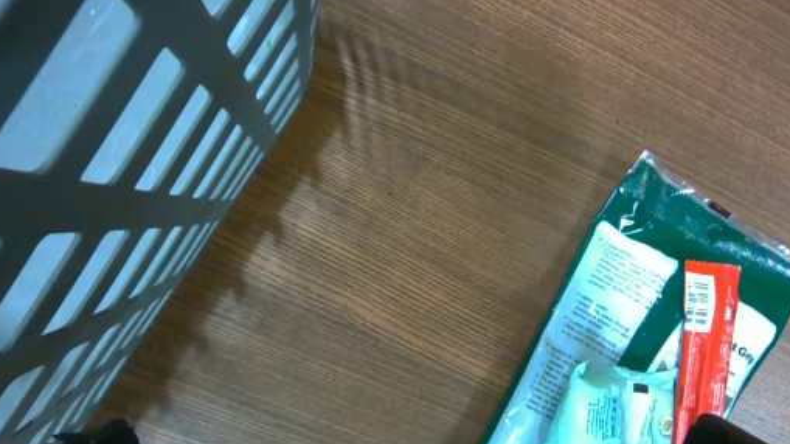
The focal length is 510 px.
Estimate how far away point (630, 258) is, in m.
0.29
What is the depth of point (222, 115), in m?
0.17
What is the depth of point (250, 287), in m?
0.28
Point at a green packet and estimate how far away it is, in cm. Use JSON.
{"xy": [661, 225], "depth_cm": 29.1}
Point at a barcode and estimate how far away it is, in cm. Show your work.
Location: (699, 283)
Endpoints: (697, 331), (701, 274)
Size in pixels = √((701 − 697)² + (331 − 274)²) = 57 px
Actual size ≈ 3.2 cm
Distance from the camera = focal length × actual size / size in pixels = 510 × 3.2 / 57 = 28.6 cm
